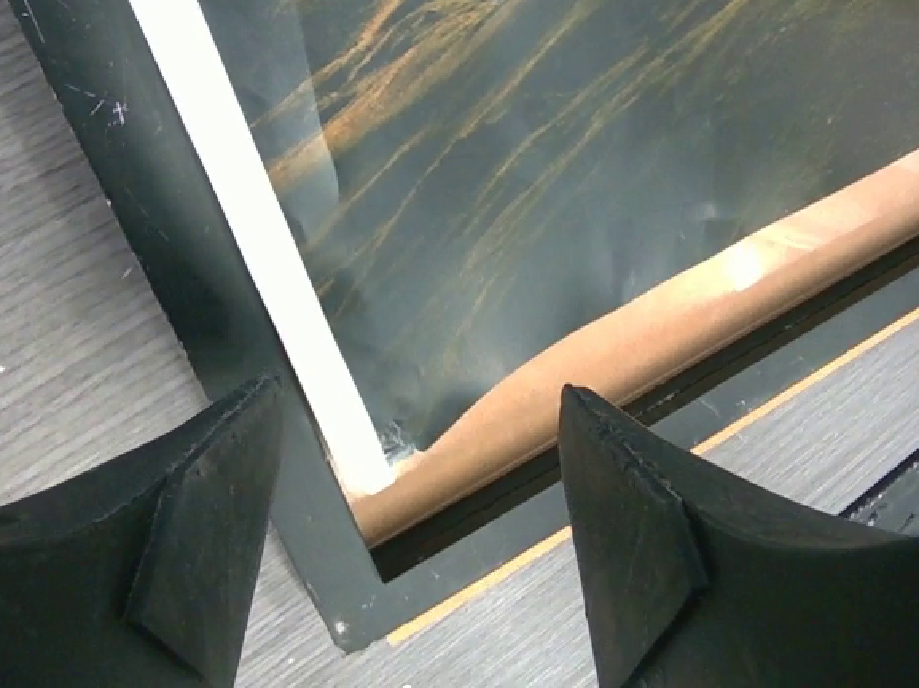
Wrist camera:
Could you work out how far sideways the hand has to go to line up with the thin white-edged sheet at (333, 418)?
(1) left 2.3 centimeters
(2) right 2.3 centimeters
(1) left 2.3 centimeters
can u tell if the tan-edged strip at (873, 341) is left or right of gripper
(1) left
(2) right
(2) right
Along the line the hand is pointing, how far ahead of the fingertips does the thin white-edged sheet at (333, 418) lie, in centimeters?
1.2 centimeters.
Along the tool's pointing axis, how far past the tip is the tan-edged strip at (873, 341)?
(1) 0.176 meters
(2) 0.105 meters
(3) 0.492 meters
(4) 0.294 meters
(2) 0.105 meters
